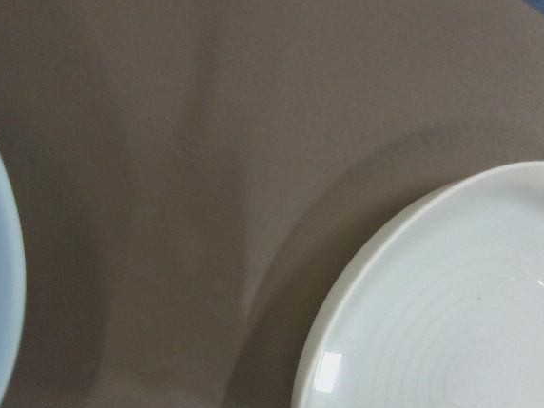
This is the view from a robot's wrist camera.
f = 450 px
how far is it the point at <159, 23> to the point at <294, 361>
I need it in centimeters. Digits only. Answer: 11.9
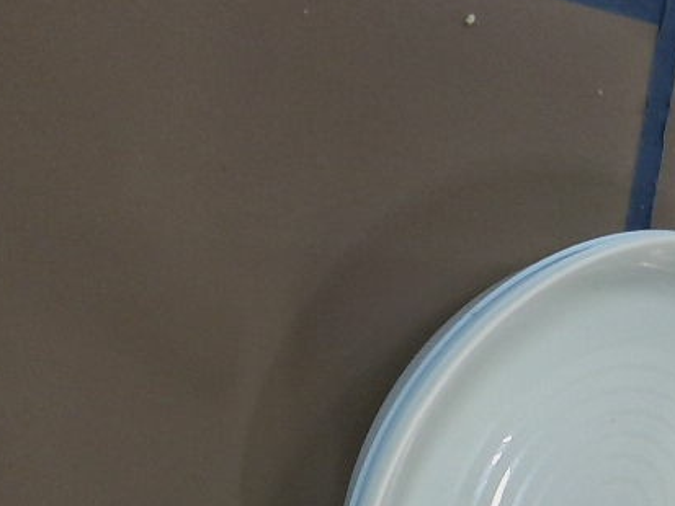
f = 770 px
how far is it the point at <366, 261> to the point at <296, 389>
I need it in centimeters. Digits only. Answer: 3.8
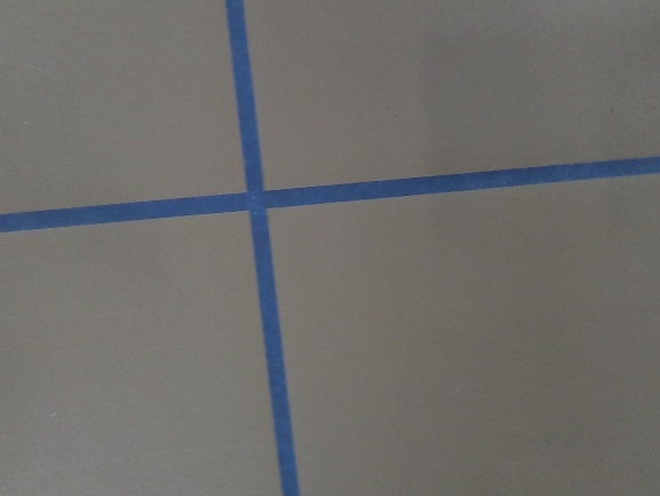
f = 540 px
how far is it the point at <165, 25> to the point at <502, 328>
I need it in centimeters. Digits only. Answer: 25.6
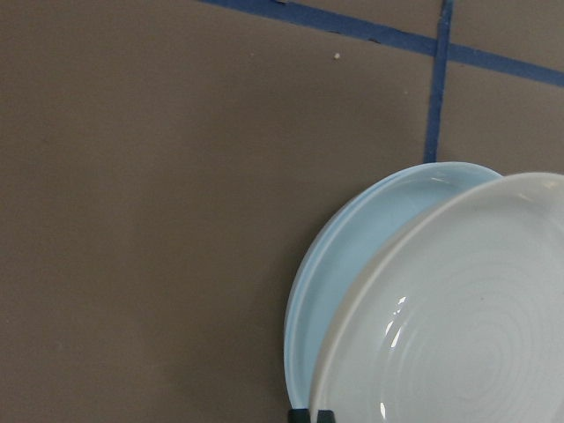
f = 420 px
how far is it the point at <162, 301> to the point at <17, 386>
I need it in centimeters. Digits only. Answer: 6.8
